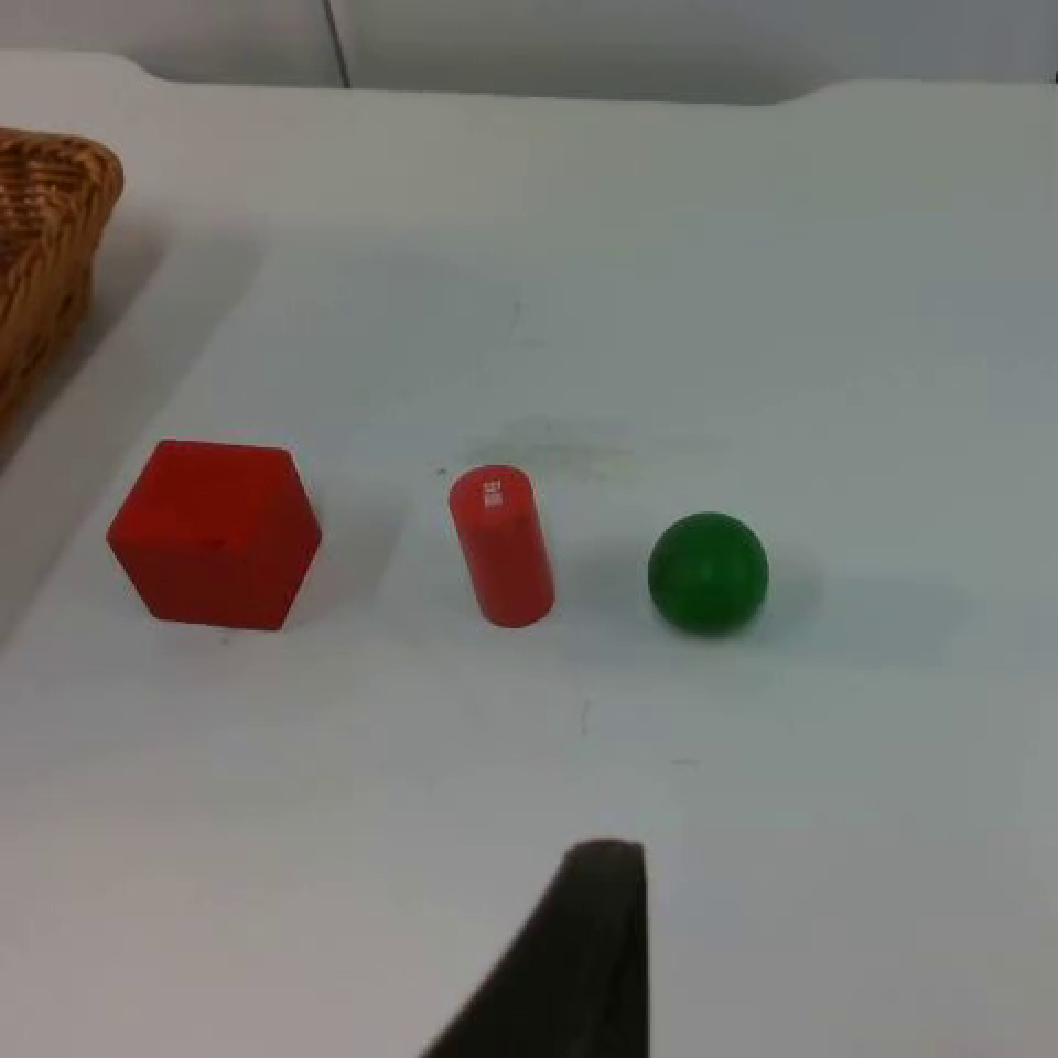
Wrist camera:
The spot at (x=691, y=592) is 2.7cm above the work surface.
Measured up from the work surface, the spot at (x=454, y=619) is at 0.0cm.
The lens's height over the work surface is 38.5cm.
